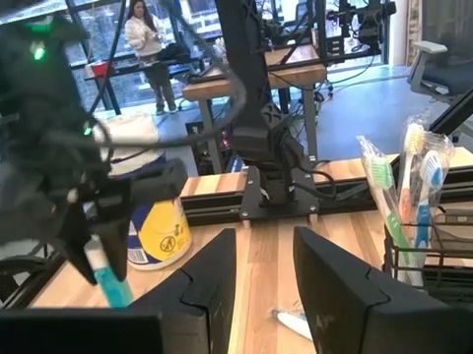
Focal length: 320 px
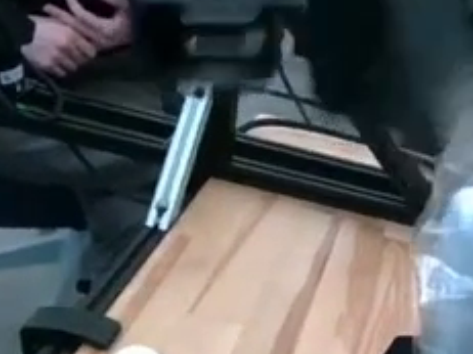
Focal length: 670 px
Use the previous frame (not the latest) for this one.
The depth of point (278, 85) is 1.67 m.
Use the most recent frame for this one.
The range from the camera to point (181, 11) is 0.18 m.
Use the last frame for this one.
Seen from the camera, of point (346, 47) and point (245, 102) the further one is point (245, 102).
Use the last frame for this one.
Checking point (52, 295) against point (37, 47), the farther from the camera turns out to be point (52, 295).
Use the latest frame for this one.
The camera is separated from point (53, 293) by 1.87 m.
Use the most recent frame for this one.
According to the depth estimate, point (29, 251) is 1.83 m from the camera.
